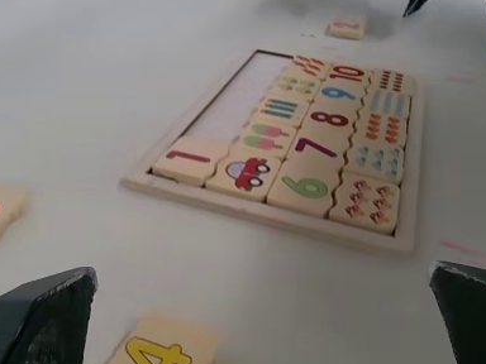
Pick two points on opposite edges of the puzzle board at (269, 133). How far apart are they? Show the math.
Actual size ~ 12.6 cm
Endpoints: (186, 113), (419, 170)
Size in the image = sqrt((419 - 186)**2 + (170 - 113)**2) = 240 px
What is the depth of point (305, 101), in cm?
29.7
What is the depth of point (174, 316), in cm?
16.7
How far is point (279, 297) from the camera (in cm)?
17.7
